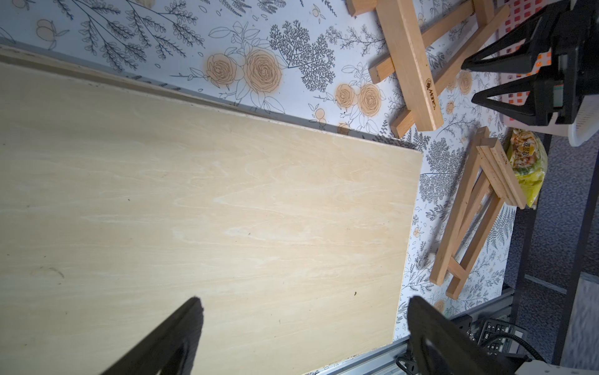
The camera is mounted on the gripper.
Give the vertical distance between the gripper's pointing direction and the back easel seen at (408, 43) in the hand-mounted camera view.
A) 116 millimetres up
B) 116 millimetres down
A) 116 millimetres up
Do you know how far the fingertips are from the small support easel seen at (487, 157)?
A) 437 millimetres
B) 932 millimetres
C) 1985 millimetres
A) 437 millimetres
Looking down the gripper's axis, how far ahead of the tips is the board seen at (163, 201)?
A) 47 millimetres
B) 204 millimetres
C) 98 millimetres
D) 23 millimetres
C) 98 millimetres
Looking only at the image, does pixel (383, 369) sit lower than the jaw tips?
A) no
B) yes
B) yes
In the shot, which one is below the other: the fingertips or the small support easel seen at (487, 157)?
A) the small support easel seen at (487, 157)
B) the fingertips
B) the fingertips
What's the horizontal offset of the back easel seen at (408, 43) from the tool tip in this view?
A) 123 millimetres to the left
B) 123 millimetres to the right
B) 123 millimetres to the right
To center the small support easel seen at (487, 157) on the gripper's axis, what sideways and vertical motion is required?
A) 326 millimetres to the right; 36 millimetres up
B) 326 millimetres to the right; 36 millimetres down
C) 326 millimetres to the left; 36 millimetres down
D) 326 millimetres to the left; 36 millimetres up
B) 326 millimetres to the right; 36 millimetres down
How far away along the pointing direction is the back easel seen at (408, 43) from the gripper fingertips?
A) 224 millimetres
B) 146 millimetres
A) 224 millimetres
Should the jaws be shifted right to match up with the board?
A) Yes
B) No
B) No
